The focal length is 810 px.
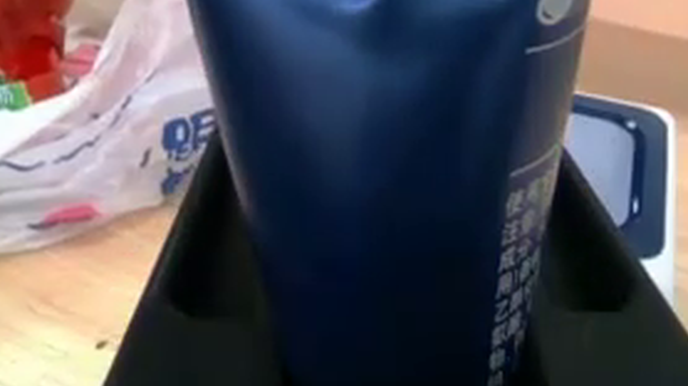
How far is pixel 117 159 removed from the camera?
1.082 feet

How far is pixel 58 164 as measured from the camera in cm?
30.9

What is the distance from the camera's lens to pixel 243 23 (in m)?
0.06

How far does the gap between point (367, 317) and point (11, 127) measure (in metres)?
0.25

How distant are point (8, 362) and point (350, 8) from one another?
25.3cm

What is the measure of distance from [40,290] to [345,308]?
0.26 meters

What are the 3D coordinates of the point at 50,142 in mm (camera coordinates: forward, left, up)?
(302, 110, 19)

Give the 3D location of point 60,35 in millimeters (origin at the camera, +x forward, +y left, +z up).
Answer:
(393, 140, 77)

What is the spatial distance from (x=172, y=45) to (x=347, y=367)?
11.71 inches

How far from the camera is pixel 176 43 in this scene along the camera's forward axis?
0.36 m

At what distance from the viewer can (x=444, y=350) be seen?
7.5 cm

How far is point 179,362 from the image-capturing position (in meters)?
0.08

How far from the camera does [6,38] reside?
0.35 meters

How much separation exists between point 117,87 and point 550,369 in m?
0.28

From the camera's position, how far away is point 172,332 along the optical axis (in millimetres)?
82

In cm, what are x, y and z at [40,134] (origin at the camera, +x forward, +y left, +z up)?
(29.7, 11.2, 2.1)

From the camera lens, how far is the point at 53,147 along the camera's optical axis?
0.30 meters
